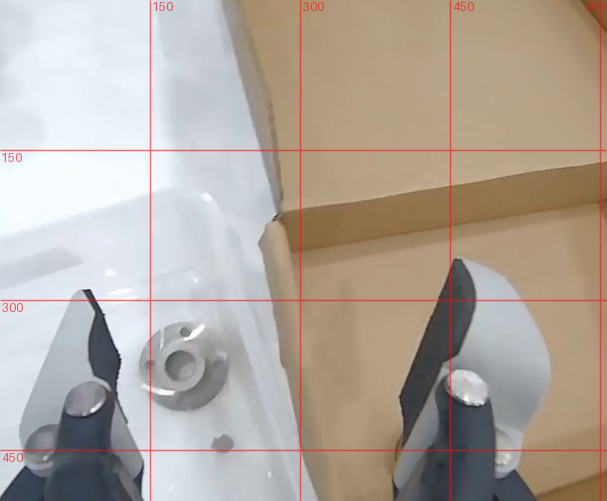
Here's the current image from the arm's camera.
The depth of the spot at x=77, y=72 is 30.3 cm.
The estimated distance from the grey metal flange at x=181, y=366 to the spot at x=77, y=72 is 23.4 cm.
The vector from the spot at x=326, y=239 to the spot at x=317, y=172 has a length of 6.0 cm.
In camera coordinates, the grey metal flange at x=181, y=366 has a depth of 26.1 cm.
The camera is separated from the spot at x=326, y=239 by 28.5 cm.
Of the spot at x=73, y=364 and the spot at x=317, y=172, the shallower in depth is the spot at x=73, y=364.
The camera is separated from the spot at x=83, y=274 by 26.8 cm.
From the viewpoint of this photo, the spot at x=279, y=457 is 25.9 cm away.
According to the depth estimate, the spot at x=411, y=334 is 29.0 cm from the camera.
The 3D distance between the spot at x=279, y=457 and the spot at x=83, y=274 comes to 17.6 cm.
